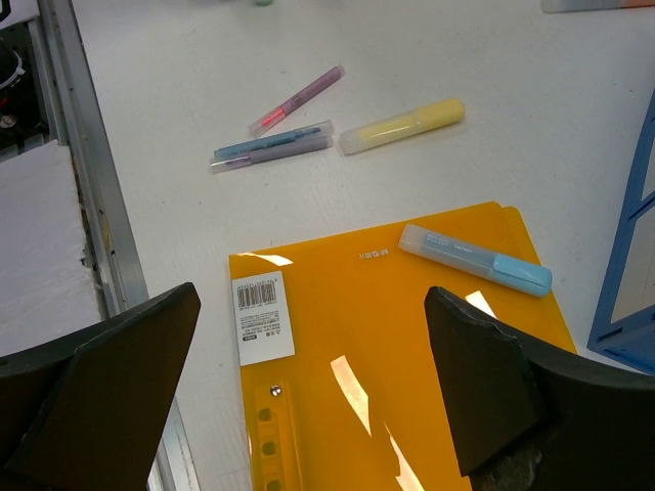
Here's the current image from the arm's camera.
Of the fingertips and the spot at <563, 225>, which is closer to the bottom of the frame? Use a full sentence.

The fingertips are closer to the bottom edge than the spot at <563, 225>.

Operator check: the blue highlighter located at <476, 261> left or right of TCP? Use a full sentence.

The side of the gripper that the blue highlighter located at <476, 261> is on is the right.

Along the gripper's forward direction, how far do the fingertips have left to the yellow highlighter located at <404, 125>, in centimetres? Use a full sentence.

The along-axis distance from the fingertips to the yellow highlighter located at <404, 125> works out to 24.7 centimetres.

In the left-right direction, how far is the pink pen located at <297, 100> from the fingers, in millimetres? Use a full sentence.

Centering the tool tip on the pink pen located at <297, 100> calls for a sideways translation of 27 millimetres left.

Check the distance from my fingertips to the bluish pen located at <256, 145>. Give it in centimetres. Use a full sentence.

From the end effector fingertips to the bluish pen located at <256, 145> it is 27.7 centimetres.

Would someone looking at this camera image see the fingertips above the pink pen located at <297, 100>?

No.

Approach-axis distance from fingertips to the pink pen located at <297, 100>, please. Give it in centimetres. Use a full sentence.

Along where the gripper points, the separation between its tips and the pink pen located at <297, 100> is 29.9 centimetres.

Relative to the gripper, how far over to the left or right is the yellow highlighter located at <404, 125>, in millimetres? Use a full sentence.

The side-to-side move that centers the gripper on the yellow highlighter located at <404, 125> is 77 millimetres right.

